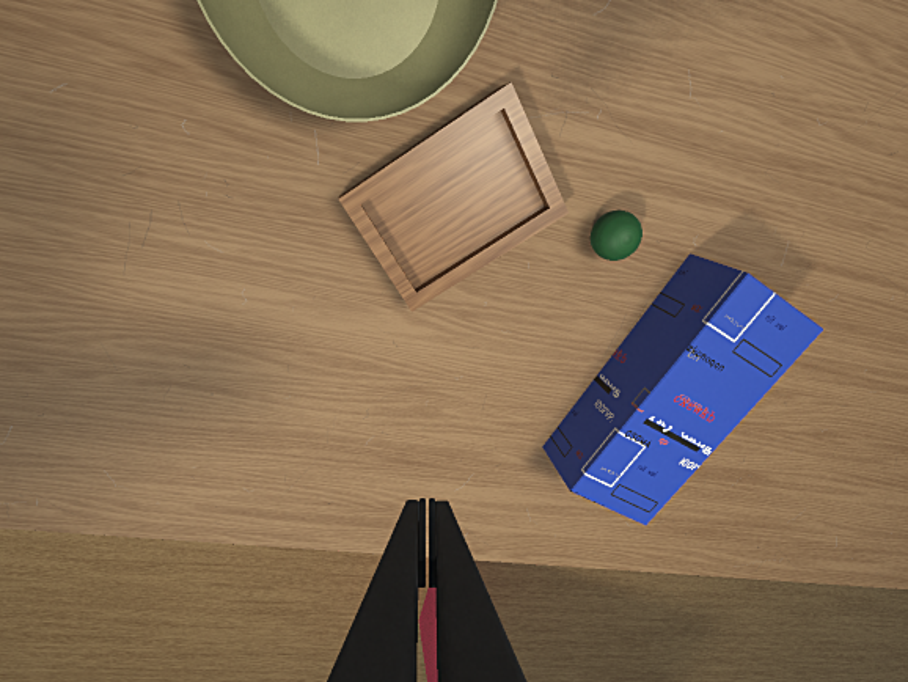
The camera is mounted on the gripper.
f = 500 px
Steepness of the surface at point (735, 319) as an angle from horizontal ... 0 degrees
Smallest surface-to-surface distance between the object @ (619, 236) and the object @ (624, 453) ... 4.1 cm
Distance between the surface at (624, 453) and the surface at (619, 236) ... 12.4 cm
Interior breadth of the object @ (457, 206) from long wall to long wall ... 5.4 cm
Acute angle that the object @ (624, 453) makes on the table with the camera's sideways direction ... 58 degrees
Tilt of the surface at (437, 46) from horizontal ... 53 degrees
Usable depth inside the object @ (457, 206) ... 0.8 cm
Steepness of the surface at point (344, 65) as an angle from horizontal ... 0 degrees
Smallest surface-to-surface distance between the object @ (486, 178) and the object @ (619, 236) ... 1.9 cm
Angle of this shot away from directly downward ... 24 degrees
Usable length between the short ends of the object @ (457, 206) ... 8.3 cm
